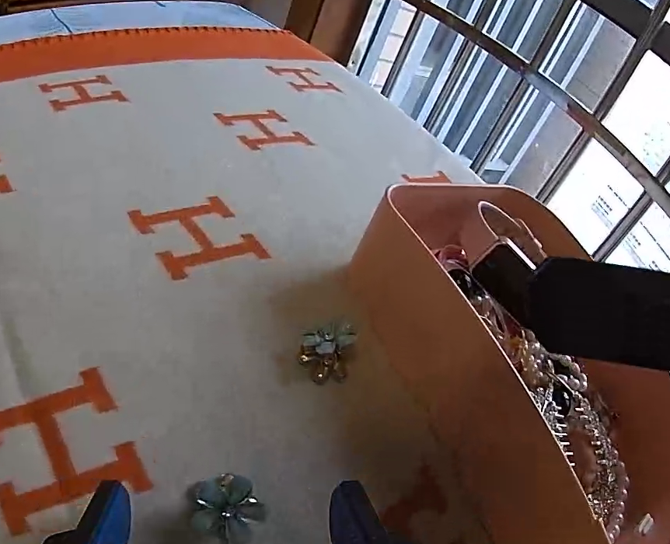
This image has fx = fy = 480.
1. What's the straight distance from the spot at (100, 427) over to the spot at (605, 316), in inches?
They're about 5.4 in apart.
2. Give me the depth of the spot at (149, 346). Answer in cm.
About 15.2 cm from the camera.
